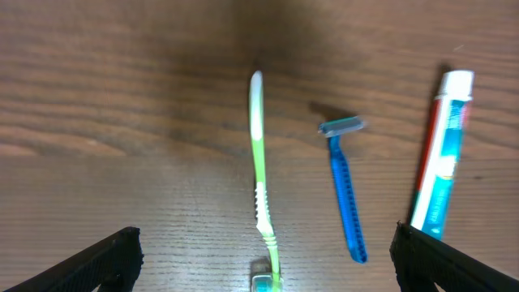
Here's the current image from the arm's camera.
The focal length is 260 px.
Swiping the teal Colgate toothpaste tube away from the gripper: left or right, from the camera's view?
right
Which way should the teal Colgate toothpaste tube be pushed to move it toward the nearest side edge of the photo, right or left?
right
